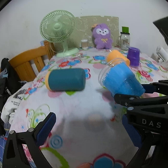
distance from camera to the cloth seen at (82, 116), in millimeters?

159 mm

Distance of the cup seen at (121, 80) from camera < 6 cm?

No

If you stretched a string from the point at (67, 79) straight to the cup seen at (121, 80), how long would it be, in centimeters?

12.9 cm

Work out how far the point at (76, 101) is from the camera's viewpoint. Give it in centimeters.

19.4 cm

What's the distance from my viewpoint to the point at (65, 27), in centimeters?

36.1 cm

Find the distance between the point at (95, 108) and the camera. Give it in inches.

6.7 in

